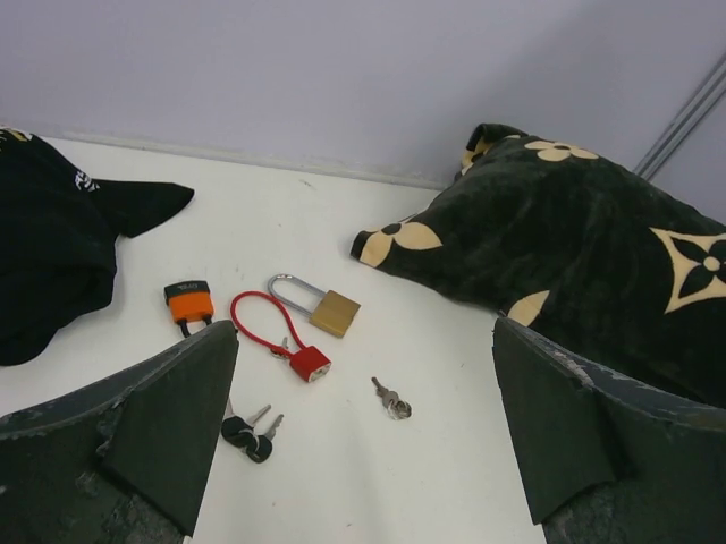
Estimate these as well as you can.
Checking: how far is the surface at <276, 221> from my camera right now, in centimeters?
64.0cm
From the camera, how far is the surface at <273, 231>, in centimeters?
62.3cm
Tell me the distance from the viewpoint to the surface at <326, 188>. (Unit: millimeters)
738mm
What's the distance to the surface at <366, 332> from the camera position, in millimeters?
547mm
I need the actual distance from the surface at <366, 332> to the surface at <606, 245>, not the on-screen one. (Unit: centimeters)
31.6cm
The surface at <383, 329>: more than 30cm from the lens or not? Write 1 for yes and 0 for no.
1
